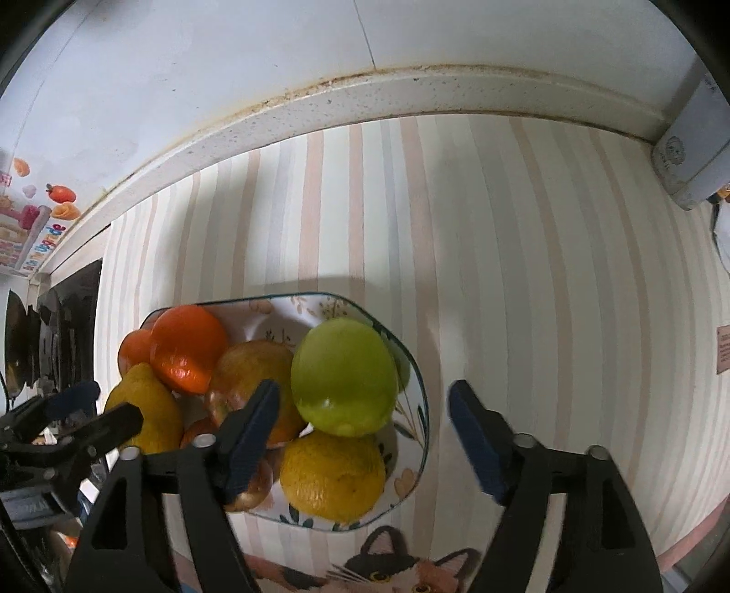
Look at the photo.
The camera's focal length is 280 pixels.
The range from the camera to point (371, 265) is 7.4 in.
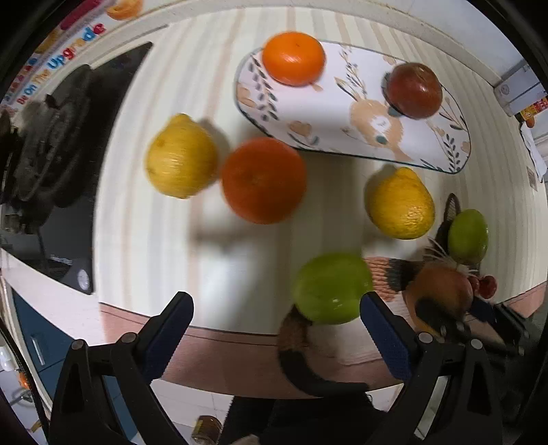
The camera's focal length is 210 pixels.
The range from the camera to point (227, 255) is 7.1 in.
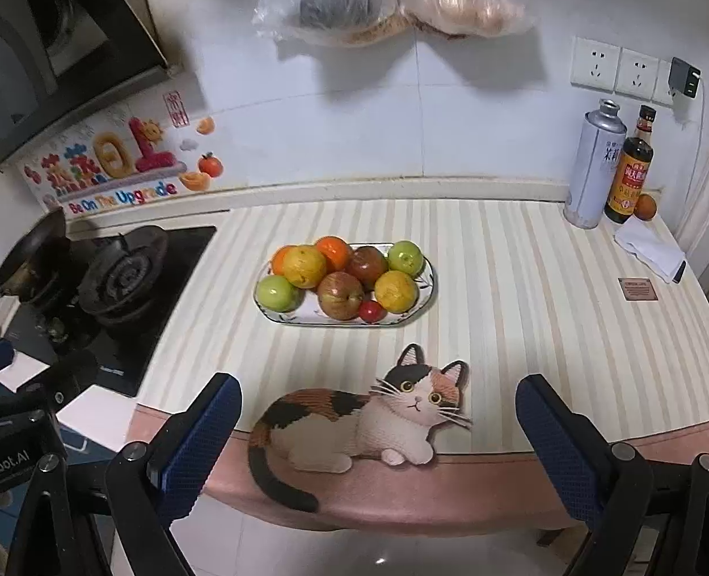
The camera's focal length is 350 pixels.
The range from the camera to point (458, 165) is 24.0 in.
